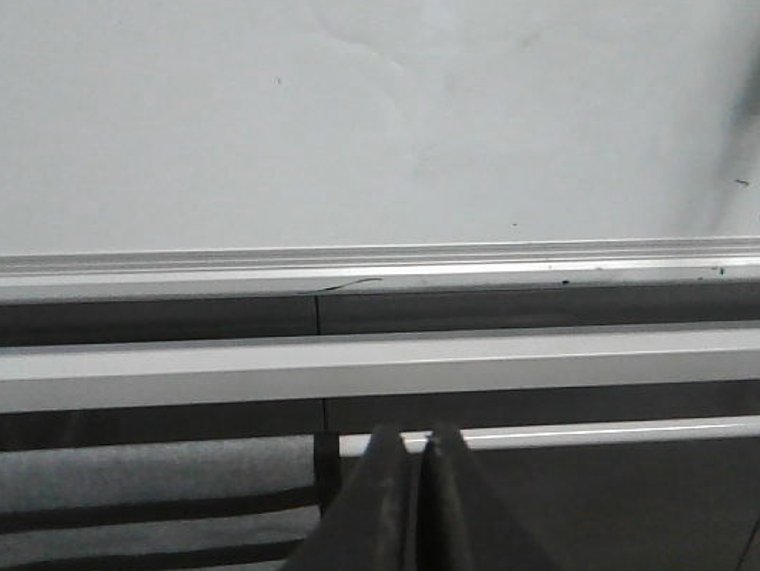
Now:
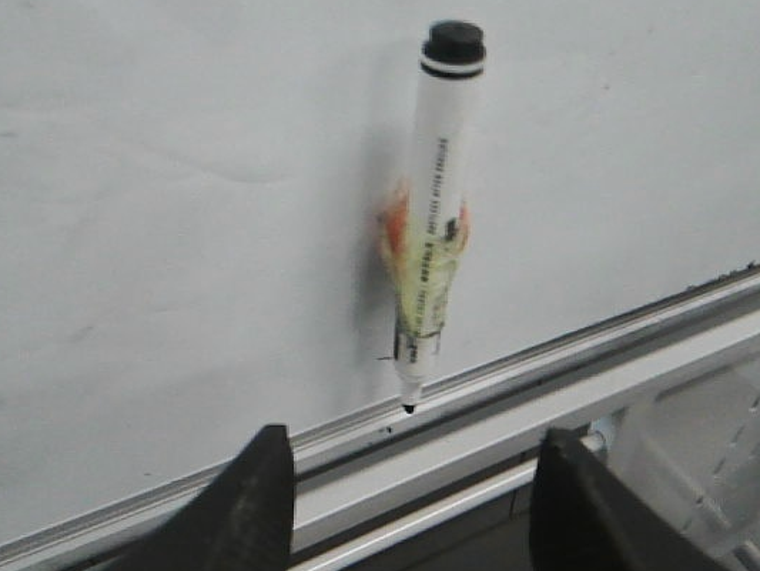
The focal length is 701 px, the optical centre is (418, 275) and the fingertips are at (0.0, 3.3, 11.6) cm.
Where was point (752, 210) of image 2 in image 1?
out of view
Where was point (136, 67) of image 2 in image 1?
out of view
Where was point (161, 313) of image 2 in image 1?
[593, 39]
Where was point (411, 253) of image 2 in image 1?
out of view
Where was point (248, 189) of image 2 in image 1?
out of view
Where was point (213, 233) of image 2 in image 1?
out of view
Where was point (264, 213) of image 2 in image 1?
out of view
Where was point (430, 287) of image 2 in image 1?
out of view
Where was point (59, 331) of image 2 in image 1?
[515, 29]
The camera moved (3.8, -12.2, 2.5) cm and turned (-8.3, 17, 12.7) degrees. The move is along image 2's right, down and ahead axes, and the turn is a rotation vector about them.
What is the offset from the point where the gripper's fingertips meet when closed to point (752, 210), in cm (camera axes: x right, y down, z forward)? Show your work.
Match in image 1: out of view, so can't triangulate
Depth ≈ 30.8 cm
Right of the camera ≈ 14.5 cm
Down from the camera ≈ -2.8 cm
Offset = (right, down, depth) - fingertips = (14.5, -2.8, 30.8) - (0.0, 3.3, 11.6) = (14.5, -6.1, 19.2) cm
Between the fingers? no
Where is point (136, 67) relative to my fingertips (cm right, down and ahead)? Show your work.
Match in image 1: out of view, so can't triangulate
Depth ≈ 15.1 cm
Right of the camera = (x - centre x) × depth / focal length = (136 - 418) × 15.1 / 701 = -6.1 cm
Down from the camera = (y - centre y) × depth / focal length = (67 - 275) × 15.1 / 701 = -4.5 cm
Offset = (right, down, depth) - fingertips = (-6.1, -4.5, 15.1) - (0.0, 3.3, 11.6) = (-6.1, -7.8, 3.5) cm
Between the fingers? no
